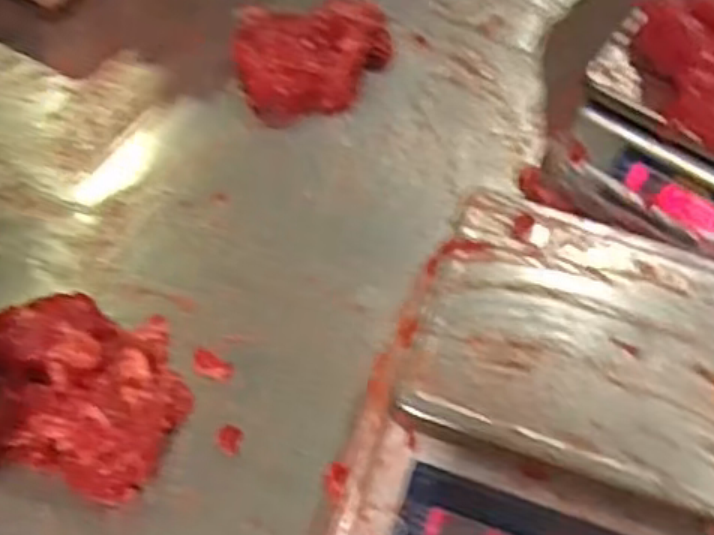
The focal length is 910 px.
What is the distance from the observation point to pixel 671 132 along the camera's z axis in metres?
0.68

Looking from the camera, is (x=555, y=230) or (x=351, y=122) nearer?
(x=555, y=230)

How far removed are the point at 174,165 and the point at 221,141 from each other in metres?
0.05

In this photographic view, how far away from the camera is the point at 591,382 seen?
50.1 centimetres

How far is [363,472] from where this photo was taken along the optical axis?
52.6cm

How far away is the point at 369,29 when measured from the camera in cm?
82.6

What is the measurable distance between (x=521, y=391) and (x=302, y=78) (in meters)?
0.40

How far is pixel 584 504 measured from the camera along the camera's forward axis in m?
0.48

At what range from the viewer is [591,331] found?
521 millimetres

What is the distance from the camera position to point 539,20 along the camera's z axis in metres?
0.90

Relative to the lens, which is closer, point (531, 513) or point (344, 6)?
point (531, 513)

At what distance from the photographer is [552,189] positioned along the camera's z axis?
750 mm

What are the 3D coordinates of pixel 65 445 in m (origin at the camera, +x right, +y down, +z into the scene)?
(-0.182, 0.111, 0.567)

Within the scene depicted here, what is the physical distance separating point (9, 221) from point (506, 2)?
0.52m

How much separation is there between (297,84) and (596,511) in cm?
45.9

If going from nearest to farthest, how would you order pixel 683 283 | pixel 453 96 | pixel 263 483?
pixel 683 283 < pixel 263 483 < pixel 453 96

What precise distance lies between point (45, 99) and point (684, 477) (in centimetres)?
61.5

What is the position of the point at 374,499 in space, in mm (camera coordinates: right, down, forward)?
(10, 131, 515)

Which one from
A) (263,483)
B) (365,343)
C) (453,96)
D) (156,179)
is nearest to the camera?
(263,483)

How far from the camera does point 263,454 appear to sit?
2.020 feet

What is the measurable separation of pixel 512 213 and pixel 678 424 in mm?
160

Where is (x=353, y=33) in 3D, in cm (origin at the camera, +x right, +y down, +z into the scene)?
(-0.3, -20.7, 81.3)
